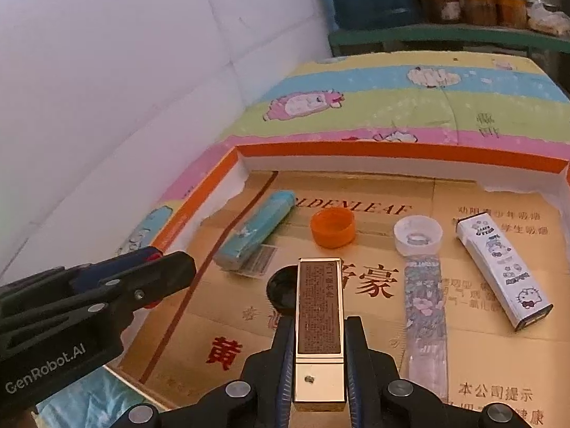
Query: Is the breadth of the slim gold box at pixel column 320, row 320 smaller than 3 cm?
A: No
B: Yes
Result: B
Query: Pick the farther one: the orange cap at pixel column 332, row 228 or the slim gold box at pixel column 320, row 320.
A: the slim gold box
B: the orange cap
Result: B
